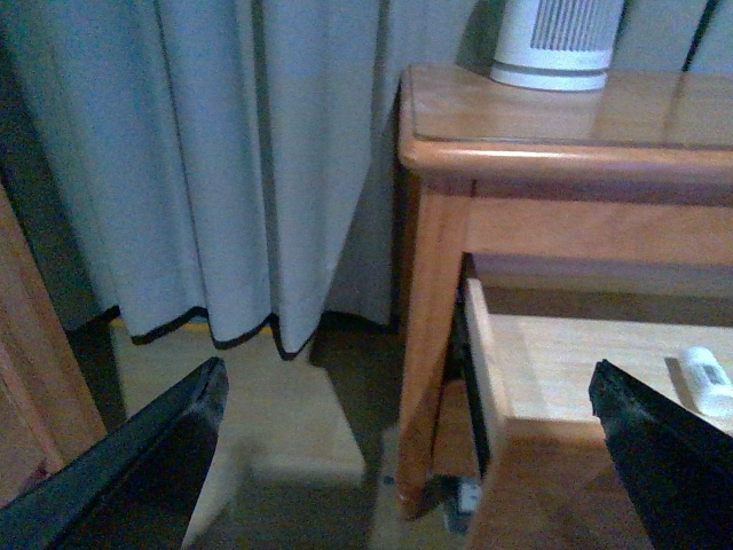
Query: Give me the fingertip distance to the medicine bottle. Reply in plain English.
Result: The medicine bottle sits 0.294 m from the gripper's fingertips.
